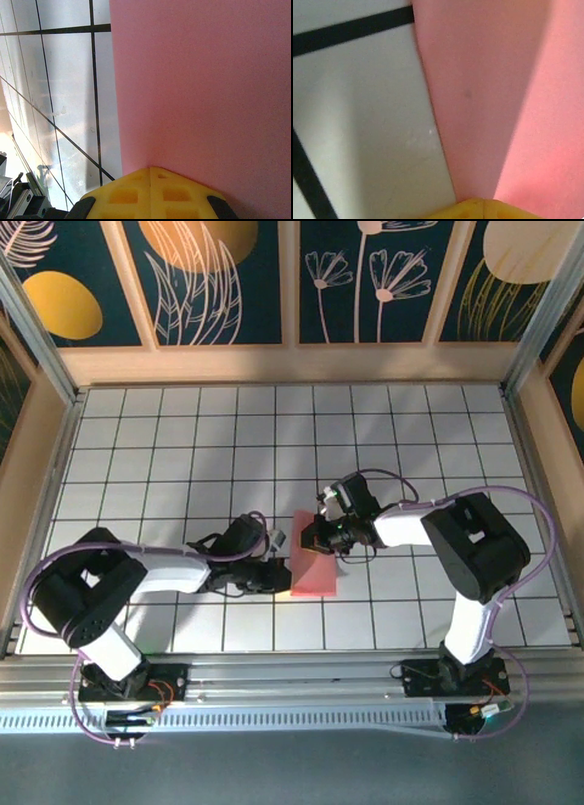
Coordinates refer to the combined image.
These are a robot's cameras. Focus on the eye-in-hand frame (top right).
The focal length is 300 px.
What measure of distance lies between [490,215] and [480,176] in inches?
0.66

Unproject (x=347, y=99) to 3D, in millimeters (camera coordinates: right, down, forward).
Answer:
(-20, -2, 67)

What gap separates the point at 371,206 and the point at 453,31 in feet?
0.159

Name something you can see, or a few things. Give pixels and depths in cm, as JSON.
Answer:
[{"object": "counter", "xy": [325, 112], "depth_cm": 6.5}, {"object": "paper", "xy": [537, 74], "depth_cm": 10.0}]

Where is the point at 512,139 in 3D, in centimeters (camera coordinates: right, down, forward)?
(2.5, 1.0, 9.9)

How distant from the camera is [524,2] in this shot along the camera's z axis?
92mm

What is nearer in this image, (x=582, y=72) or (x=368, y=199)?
(x=368, y=199)

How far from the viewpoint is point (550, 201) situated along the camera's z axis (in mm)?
116

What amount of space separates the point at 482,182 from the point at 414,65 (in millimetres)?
44

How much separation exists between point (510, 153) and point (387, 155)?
44mm

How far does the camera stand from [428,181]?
3.26 inches

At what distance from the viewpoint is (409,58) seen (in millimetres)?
74

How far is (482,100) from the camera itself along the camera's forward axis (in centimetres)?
8.9

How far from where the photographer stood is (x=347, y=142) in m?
0.069

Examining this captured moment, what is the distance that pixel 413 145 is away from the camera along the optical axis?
0.078 metres

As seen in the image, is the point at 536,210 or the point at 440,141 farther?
the point at 536,210

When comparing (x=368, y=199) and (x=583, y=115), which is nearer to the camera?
(x=368, y=199)

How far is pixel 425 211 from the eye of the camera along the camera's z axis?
0.084m
